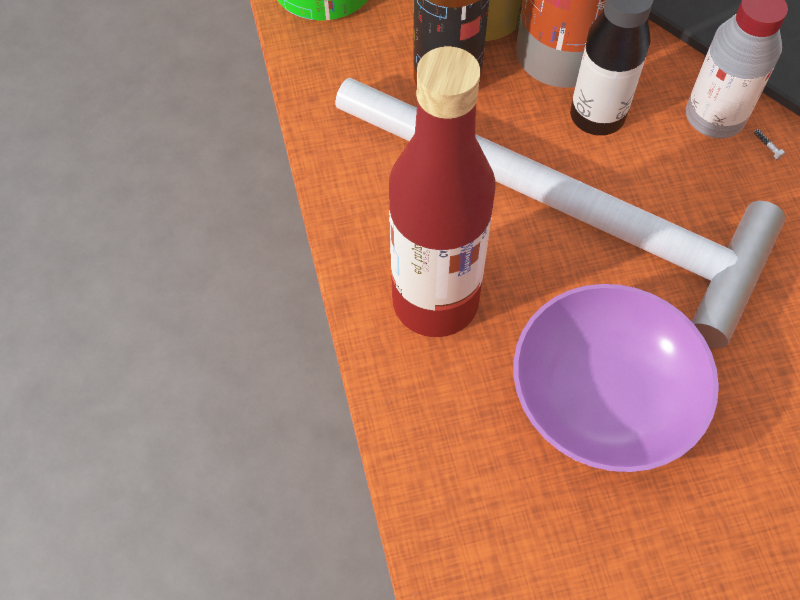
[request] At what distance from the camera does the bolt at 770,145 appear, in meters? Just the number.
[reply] 0.707
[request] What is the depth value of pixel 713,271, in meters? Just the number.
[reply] 0.642
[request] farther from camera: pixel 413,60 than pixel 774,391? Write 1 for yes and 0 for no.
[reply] 1
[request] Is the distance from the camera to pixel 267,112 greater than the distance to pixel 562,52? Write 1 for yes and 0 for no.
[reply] 1
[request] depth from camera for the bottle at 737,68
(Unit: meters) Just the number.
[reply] 0.652
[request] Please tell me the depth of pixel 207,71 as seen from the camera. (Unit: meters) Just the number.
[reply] 1.700
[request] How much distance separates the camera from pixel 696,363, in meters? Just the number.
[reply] 0.606
